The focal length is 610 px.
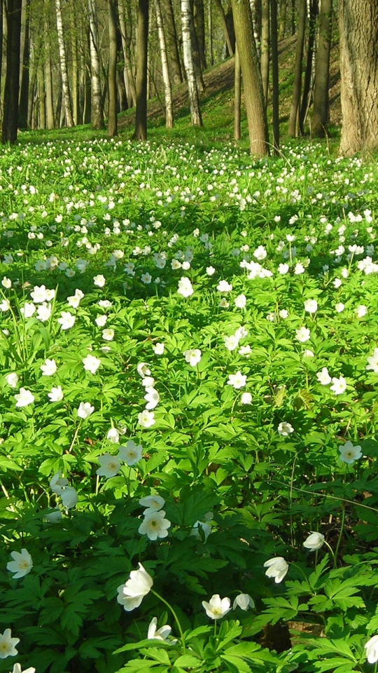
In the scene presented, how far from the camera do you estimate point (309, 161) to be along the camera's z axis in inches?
418

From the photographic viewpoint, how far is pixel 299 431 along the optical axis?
2691 mm

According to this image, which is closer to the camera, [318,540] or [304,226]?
[318,540]

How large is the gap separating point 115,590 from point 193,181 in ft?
25.4

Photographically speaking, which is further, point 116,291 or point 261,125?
point 261,125

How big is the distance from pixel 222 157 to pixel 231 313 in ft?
27.1

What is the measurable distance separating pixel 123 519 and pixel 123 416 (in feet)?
3.01

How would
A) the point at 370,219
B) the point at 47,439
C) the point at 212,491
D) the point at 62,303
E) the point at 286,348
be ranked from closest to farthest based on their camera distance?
the point at 212,491 → the point at 47,439 → the point at 286,348 → the point at 62,303 → the point at 370,219

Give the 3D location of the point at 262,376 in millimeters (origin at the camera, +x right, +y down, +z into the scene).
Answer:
(370, 198, 3078)

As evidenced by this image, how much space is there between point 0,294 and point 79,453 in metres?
2.26

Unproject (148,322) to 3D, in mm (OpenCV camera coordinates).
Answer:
(-256, -87, 3908)

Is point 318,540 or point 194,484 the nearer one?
point 318,540

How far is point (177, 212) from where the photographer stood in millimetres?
7031

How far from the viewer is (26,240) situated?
6.33 meters

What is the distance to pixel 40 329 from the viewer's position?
3.45 meters

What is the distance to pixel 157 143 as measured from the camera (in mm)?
14508

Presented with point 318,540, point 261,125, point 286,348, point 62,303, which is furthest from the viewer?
point 261,125

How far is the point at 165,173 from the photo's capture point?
9383 mm

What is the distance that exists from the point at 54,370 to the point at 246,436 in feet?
3.28

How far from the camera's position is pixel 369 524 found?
6.59ft

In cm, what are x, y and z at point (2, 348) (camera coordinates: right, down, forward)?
(-106, 7, 351)

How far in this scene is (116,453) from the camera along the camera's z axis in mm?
2400

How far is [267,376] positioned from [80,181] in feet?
23.1
